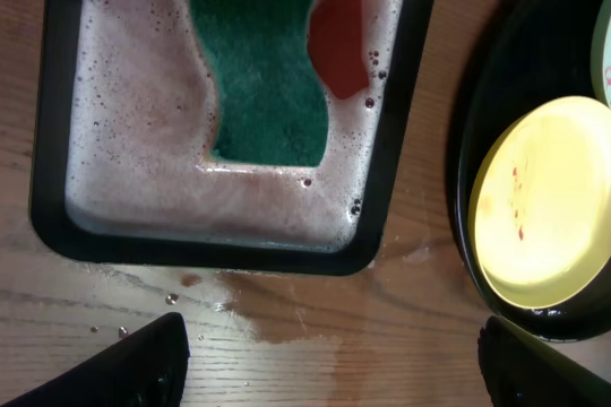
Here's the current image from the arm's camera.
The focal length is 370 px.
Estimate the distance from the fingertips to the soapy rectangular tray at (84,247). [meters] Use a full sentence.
Measured from the fingertips, the soapy rectangular tray at (84,247) is 0.174m away.
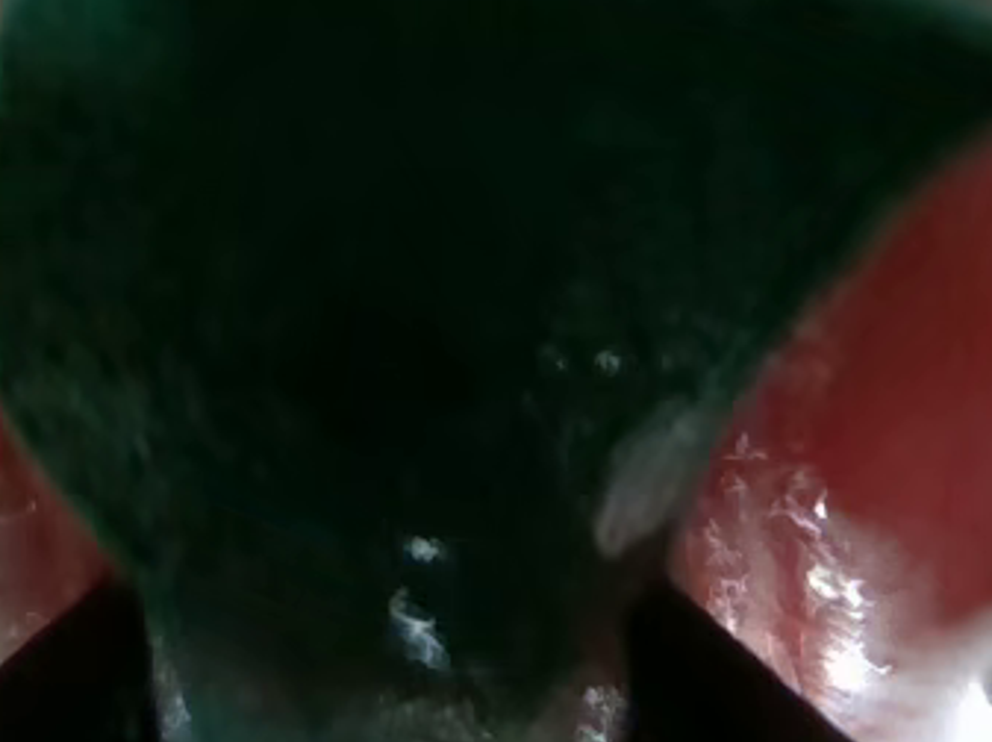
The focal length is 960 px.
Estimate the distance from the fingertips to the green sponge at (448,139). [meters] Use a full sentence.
Measured from the fingertips, the green sponge at (448,139) is 0.048m away.
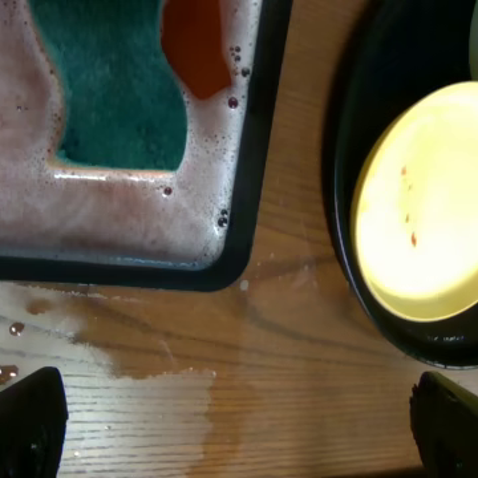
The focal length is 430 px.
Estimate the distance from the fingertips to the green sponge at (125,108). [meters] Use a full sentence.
Measured from the fingertips, the green sponge at (125,108) is 0.178m away.
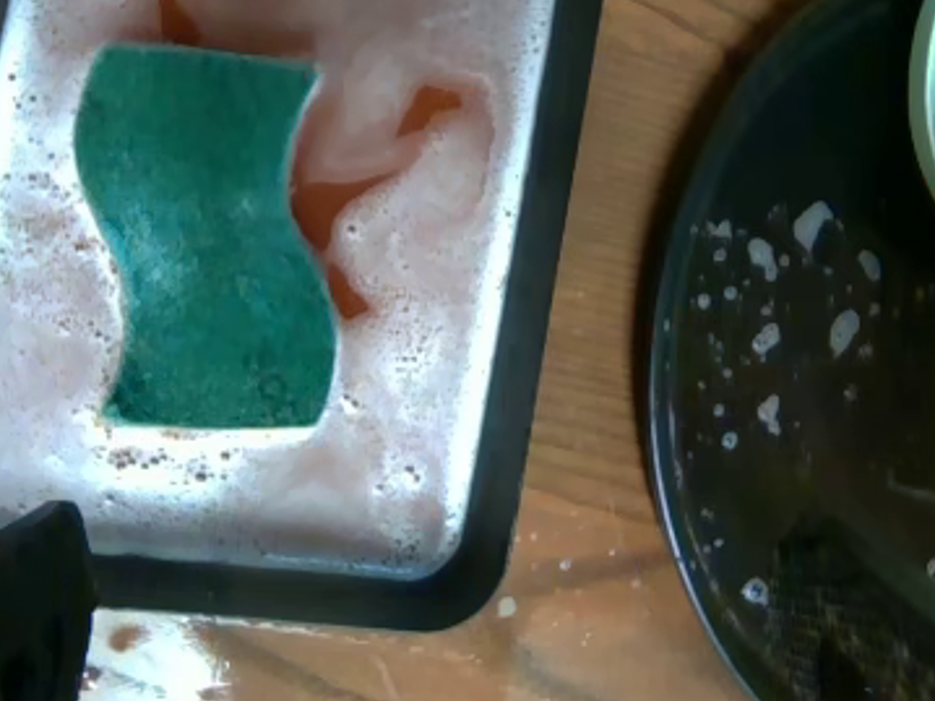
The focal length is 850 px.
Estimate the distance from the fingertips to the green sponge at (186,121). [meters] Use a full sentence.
Measured from the fingertips, the green sponge at (186,121) is 0.193m away.
